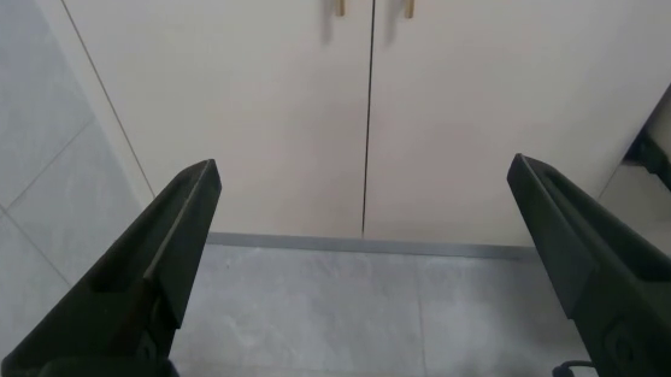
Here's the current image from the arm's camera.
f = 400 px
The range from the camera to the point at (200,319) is 77.2 centimetres.
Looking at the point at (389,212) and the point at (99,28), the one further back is the point at (389,212).
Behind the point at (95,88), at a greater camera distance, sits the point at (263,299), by 23.7 centimetres.
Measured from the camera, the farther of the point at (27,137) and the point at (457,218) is the point at (457,218).
